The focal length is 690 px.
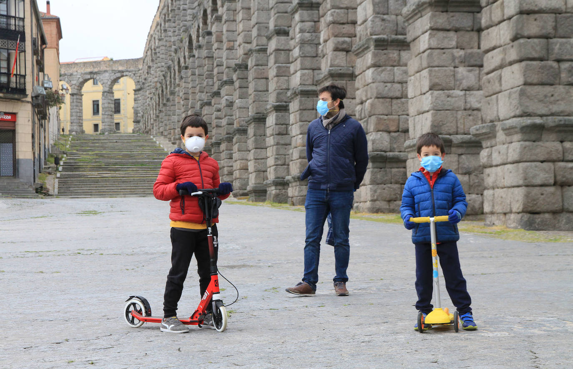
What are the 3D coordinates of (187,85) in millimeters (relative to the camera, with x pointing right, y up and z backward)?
(-6675, 6703, -46719)

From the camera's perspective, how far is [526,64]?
36.3 ft

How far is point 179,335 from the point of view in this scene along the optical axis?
14.9 feet

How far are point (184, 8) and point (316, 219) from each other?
46.5 metres

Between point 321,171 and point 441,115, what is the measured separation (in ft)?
25.8

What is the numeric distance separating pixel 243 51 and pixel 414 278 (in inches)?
920

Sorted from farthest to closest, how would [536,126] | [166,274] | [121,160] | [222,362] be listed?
1. [121,160]
2. [536,126]
3. [166,274]
4. [222,362]

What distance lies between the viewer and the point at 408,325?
471cm

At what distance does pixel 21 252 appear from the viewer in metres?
9.77

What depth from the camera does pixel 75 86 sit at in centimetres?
7625

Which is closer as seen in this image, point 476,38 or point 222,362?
point 222,362

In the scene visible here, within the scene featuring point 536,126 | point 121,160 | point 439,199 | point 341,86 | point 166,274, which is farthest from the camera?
point 121,160

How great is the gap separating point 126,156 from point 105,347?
1545 inches

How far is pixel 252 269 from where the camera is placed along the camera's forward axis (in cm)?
777

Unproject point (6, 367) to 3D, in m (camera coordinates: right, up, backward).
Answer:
(-1.47, -0.97, -3.65)

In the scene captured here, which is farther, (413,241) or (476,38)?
(476,38)

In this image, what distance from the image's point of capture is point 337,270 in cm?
614

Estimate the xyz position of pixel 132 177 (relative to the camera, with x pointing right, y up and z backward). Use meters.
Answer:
(-7.97, 0.36, -35.84)

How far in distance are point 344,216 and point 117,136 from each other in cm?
4689

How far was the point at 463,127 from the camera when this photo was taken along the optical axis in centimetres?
1376

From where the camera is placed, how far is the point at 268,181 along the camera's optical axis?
80.3 feet

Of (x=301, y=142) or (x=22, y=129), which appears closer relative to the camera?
(x=301, y=142)

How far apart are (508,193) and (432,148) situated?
7.11 metres
